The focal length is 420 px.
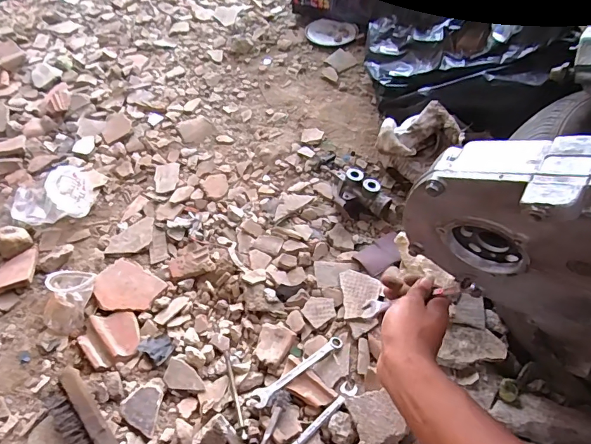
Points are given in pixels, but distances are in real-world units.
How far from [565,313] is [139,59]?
1.071 metres

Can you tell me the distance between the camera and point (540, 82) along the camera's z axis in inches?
29.37

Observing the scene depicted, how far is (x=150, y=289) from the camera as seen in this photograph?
700 mm

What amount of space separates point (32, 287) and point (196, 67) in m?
0.654

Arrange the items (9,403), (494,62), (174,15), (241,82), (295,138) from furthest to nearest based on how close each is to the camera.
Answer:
1. (174,15)
2. (241,82)
3. (295,138)
4. (494,62)
5. (9,403)

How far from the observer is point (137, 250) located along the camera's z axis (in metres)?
0.756

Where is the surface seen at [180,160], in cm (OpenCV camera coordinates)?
(-24.2, -13.0, 89.1)

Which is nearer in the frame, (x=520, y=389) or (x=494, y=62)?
(x=520, y=389)

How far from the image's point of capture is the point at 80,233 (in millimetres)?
778

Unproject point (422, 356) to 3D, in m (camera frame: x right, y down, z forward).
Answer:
(0.113, 0.119, 0.377)

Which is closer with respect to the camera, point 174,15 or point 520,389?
point 520,389

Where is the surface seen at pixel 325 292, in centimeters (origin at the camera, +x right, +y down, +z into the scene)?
(4.9, 11.5, 68.9)

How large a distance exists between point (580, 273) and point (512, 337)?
0.317 metres

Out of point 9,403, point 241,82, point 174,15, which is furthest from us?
point 174,15

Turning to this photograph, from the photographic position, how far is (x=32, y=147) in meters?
0.909

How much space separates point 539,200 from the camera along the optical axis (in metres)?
0.286

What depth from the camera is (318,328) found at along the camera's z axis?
2.163 feet

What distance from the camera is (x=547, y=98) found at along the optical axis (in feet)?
2.431

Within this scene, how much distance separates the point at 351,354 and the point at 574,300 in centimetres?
32.3

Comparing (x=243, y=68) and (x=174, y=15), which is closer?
(x=243, y=68)

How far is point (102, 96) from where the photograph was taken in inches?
39.65

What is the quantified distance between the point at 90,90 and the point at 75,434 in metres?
0.788

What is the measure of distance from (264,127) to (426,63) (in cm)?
36.1
